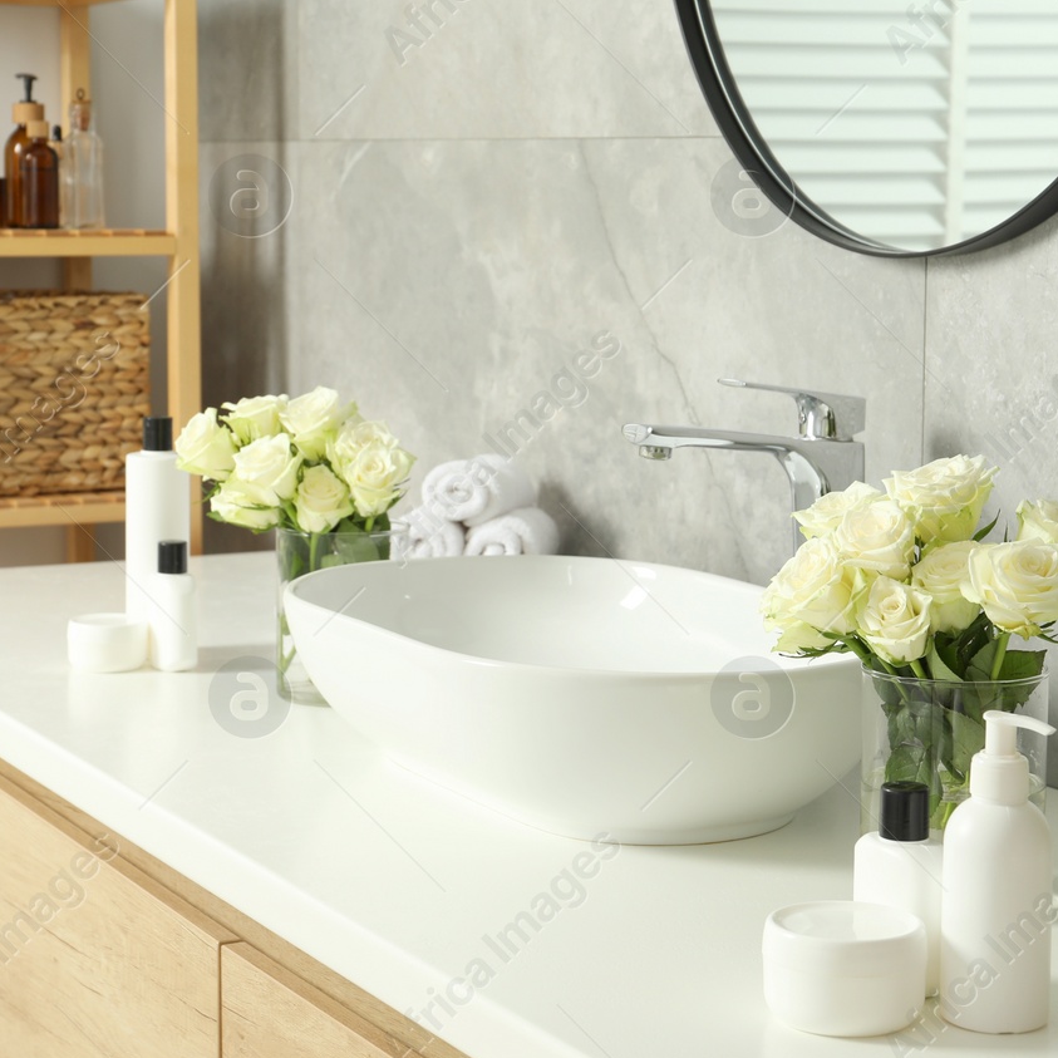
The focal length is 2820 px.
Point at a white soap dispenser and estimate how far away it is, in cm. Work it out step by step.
Pixel: (999, 892)
Opposite edges: (994, 1029), (1003, 712)
Span in the image = √((1003 − 994)² + (1029 − 712)²) = 317 px
Real span ≈ 16.8 cm
Depth = focal length × real span / span in the image = 2820 × 16.8 / 317 = 149.5 cm
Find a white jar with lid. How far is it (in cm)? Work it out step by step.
Pixel: (844, 967)
Opposite edges: (763, 959), (926, 975)
Span in the image = √((926 − 763)² + (975 − 959)²) = 164 px
Real span ≈ 8.5 cm
Depth = focal length × real span / span in the image = 2820 × 8.5 / 164 = 146.2 cm
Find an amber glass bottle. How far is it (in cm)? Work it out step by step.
Pixel: (19, 149)
Opposite edges: (10, 226), (26, 73)
Span in the image = √((26 − 10)² + (226 − 73)²) = 154 px
Real span ≈ 16.1 cm
Depth = focal length × real span / span in the image = 2820 × 16.1 / 154 = 294.8 cm
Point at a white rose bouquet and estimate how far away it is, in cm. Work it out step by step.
Pixel: (934, 605)
Opposite edges: (866, 778), (1051, 501)
Span in the image = √((1051 − 866)² + (778 − 501)²) = 333 px
Real span ≈ 19.0 cm
Depth = focal length × real span / span in the image = 2820 × 19.0 / 333 = 160.9 cm
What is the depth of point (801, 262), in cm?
216.7
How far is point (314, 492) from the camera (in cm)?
216.0
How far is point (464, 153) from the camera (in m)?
2.653
